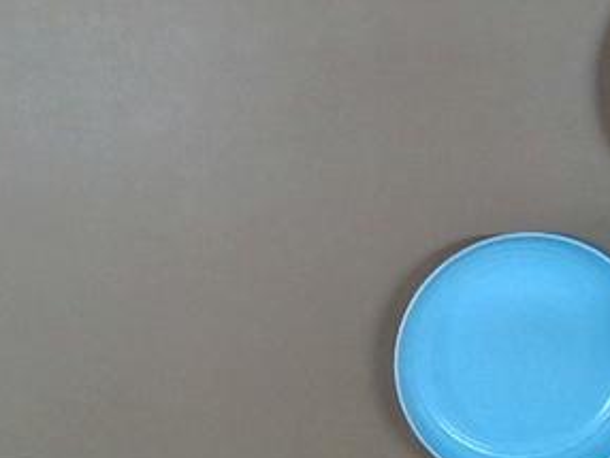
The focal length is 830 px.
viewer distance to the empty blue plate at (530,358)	63.1 cm.
